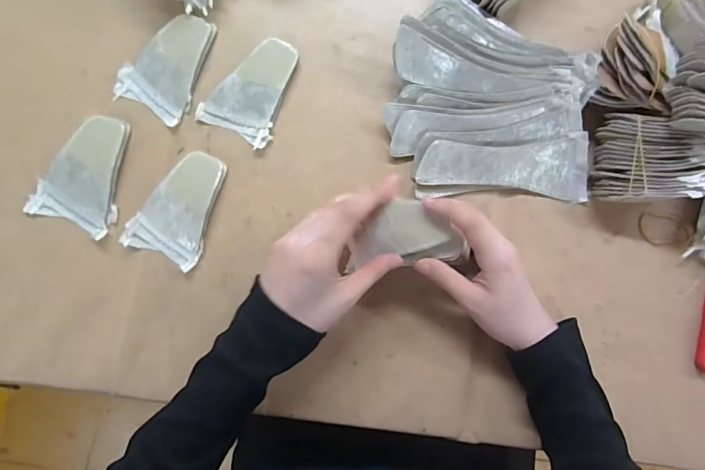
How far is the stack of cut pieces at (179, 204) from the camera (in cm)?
39.1
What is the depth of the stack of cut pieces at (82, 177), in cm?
38.6
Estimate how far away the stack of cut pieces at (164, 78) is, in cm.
40.2
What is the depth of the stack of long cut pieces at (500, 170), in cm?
42.1
